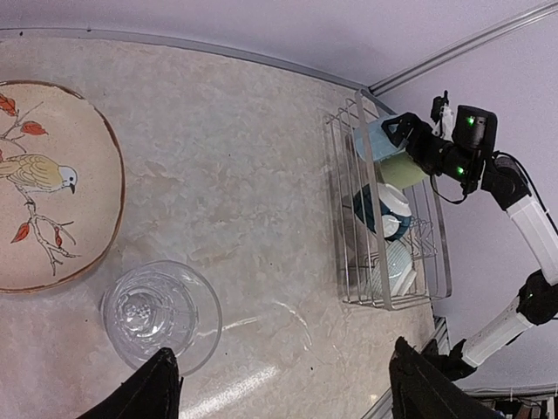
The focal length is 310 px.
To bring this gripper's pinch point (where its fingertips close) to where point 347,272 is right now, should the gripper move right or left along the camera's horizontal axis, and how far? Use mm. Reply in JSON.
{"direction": "right", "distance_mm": 117}

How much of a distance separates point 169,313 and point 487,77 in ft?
2.91

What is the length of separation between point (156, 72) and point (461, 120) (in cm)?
46.3

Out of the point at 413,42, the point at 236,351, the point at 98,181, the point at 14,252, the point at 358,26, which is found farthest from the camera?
the point at 413,42

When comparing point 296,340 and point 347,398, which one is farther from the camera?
point 347,398

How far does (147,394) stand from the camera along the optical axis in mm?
70

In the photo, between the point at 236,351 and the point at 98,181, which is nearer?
the point at 98,181

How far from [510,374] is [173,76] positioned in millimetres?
1133

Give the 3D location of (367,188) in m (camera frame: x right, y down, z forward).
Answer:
(0.151, -0.038, 0.516)

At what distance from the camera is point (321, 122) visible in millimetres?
612

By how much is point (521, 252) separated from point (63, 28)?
106.7 cm

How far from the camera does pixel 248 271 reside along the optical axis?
41.0cm

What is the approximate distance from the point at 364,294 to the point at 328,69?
1.751ft

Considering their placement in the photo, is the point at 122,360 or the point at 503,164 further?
the point at 503,164

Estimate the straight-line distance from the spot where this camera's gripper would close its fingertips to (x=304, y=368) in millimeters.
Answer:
387

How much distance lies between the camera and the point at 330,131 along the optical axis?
62.5 cm

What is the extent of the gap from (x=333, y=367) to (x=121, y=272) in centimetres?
36.9

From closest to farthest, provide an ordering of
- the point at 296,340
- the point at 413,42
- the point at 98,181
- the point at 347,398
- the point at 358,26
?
1. the point at 98,181
2. the point at 296,340
3. the point at 347,398
4. the point at 358,26
5. the point at 413,42

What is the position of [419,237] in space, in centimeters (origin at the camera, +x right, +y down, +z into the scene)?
(39.8, 7.8, 81.5)

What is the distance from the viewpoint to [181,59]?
0.42 meters

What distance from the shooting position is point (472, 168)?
0.42 m

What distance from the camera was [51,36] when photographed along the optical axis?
0.931 ft

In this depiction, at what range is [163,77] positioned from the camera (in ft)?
1.28

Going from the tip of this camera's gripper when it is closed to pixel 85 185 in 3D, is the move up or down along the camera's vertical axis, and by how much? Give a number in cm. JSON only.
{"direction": "up", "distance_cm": 7.4}

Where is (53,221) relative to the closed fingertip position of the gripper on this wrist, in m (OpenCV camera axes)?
(-0.199, -0.041, 0.125)

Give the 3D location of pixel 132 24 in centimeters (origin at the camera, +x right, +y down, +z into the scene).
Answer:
(-22.5, -28.1, 37.2)

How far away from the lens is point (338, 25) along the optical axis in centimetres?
52.5
